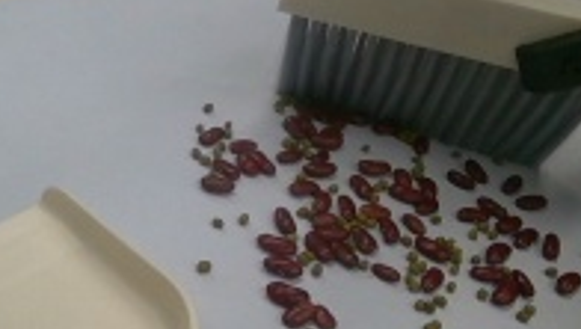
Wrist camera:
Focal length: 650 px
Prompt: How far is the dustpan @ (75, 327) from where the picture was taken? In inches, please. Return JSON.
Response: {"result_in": 8.2}

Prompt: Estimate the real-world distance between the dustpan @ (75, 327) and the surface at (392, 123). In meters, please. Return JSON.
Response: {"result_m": 0.212}

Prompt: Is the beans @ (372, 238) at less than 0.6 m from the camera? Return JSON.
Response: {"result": true}

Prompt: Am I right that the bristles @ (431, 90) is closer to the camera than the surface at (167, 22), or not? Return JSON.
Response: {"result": true}

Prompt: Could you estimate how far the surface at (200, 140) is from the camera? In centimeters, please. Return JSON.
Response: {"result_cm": 31.4}

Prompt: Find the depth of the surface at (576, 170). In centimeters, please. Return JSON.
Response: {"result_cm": 37.3}

